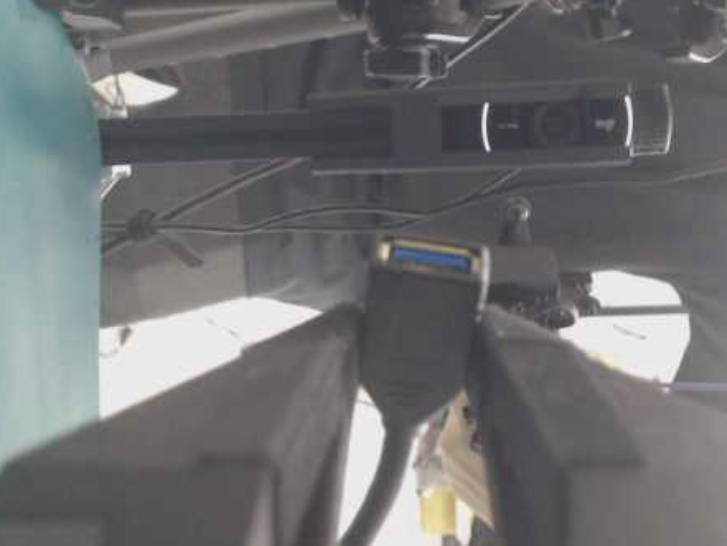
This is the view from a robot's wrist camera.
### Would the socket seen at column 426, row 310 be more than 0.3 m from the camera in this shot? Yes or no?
no

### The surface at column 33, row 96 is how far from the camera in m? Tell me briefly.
It's roughly 0.451 m from the lens.

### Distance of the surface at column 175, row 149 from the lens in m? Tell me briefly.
I'd say 0.472 m.

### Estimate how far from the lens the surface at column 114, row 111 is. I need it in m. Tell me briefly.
Approximately 0.487 m.

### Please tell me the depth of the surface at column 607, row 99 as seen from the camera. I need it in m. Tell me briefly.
That's 0.438 m.

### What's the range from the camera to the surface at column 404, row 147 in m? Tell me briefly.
Close to 0.453 m.

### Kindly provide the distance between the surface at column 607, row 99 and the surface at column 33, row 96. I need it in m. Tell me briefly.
Approximately 0.244 m.

